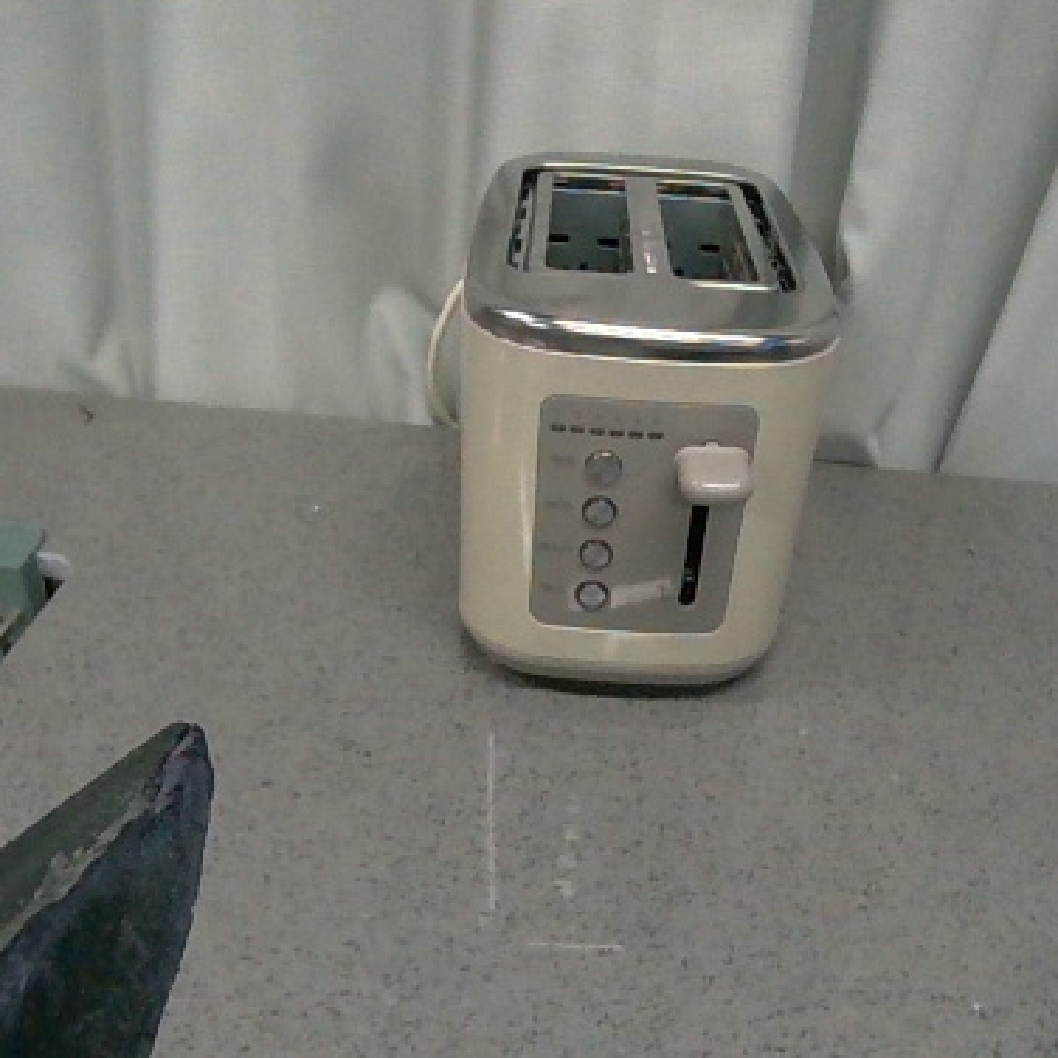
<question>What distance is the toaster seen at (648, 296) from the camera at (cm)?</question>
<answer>42.9 cm</answer>
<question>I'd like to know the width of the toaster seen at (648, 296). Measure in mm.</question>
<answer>141 mm</answer>
